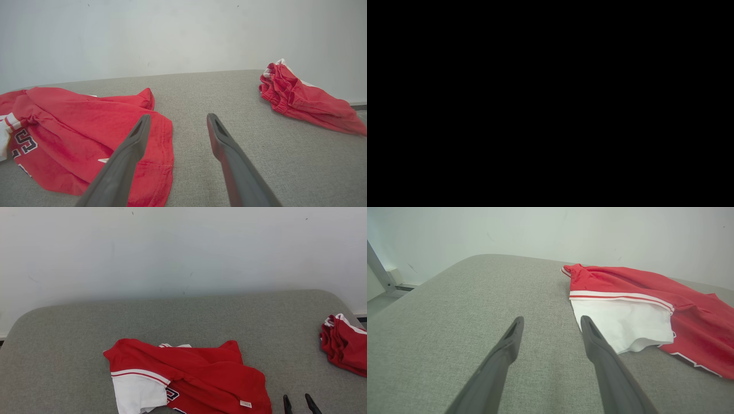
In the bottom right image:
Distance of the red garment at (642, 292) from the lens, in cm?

The red garment at (642, 292) sits about 21.8 cm away.

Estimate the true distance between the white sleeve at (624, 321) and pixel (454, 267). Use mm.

My estimate is 432 mm.

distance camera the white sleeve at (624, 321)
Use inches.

Estimated at 7.8 in.

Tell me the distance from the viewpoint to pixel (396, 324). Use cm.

The depth is 20.1 cm.

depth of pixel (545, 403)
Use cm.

About 14.8 cm from the camera.

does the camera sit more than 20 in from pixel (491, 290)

no

